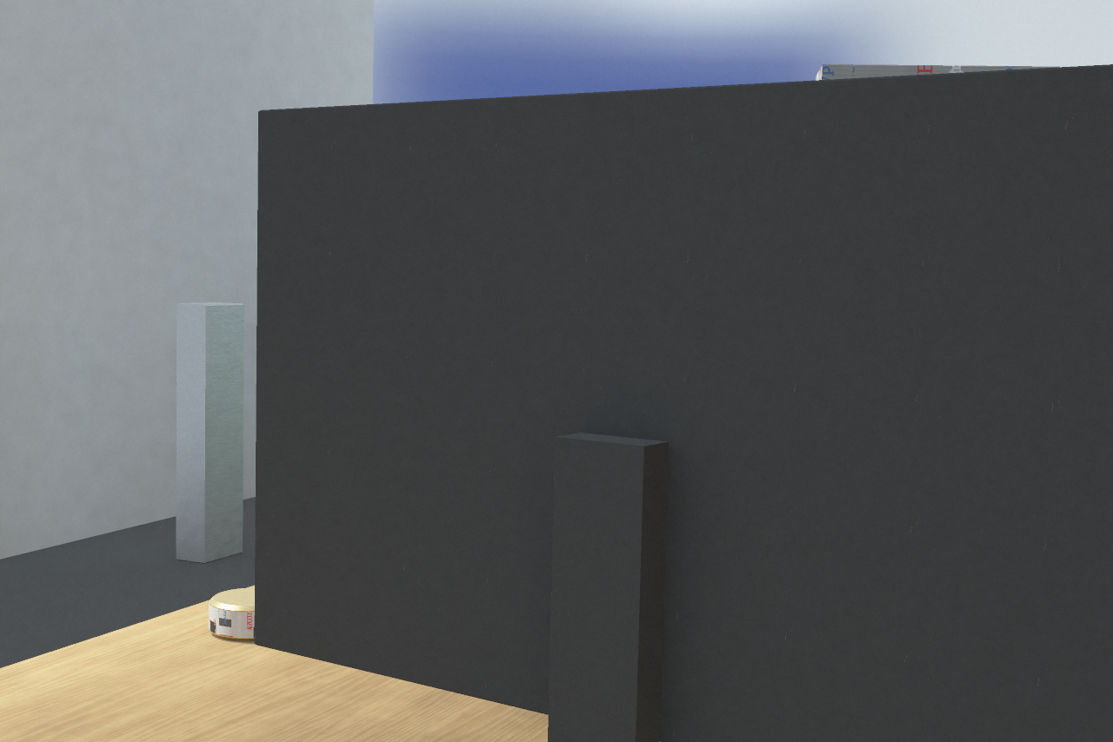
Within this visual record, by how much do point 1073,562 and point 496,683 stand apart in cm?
33.8

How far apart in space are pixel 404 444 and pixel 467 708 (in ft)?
1.357

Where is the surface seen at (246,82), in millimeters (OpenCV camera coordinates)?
(-1192, -1109, 5549)

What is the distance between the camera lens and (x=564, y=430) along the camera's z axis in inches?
31.22

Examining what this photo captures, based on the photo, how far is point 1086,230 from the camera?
0.632 m

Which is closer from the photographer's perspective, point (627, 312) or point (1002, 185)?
point (1002, 185)

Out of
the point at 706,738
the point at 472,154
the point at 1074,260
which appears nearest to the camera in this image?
the point at 1074,260

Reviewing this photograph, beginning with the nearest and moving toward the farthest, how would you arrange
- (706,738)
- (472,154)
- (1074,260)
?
(1074,260)
(706,738)
(472,154)

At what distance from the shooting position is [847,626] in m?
0.705

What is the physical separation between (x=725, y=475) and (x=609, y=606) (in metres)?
0.092

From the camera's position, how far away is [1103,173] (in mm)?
626

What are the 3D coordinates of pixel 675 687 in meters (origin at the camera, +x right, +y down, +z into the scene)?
(0.063, 0.167, 0.762)

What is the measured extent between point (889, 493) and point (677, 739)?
0.596 feet

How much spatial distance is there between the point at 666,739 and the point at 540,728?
40.1 cm

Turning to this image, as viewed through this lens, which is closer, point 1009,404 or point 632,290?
point 1009,404

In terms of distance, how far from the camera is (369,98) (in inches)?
251.76

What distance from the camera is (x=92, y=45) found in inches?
187.17

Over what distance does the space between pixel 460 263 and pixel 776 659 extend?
0.284m

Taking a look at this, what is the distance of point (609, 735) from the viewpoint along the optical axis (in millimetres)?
755

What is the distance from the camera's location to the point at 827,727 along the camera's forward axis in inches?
28.09

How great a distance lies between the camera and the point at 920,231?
67.4 centimetres

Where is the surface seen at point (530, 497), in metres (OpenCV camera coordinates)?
(-0.014, 0.071, 0.808)
